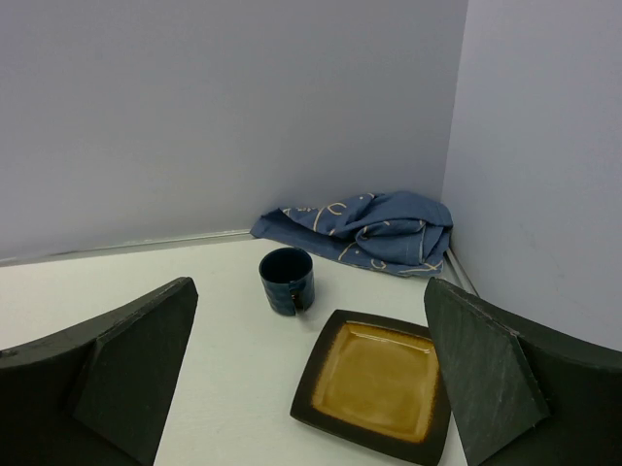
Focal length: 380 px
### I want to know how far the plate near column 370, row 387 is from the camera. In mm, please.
~531 millimetres

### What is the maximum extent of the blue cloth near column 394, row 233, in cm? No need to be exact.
~35 centimetres

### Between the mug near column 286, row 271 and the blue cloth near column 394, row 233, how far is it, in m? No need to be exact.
~0.23 metres

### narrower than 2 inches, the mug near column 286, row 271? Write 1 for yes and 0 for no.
0

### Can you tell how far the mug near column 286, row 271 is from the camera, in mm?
~677 millimetres

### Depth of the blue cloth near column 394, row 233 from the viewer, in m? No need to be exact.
~0.74 metres

